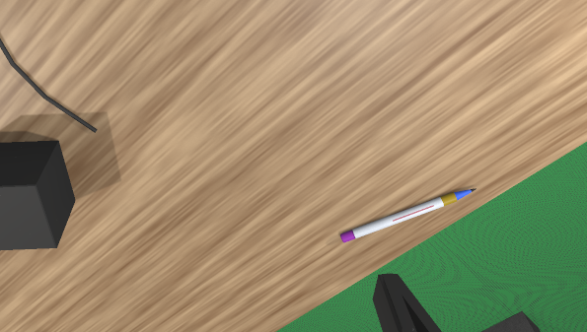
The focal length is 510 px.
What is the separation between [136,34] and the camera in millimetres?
353

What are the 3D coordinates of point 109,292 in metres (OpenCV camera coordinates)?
(-0.186, 0.127, 0.495)

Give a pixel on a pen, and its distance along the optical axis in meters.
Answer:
(403, 215), 0.466 meters

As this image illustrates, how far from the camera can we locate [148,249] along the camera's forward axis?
46.8 cm

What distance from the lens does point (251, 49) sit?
0.370 m

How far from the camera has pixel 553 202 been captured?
1.790 meters

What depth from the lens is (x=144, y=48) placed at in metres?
0.360

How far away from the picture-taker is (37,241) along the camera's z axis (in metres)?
0.371

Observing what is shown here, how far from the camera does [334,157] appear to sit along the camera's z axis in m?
0.431

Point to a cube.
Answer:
(15, 195)

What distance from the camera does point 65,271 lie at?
0.473m

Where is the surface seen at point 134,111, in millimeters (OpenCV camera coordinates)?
(-124, -42, 386)

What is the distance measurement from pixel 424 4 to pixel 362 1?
0.044 meters
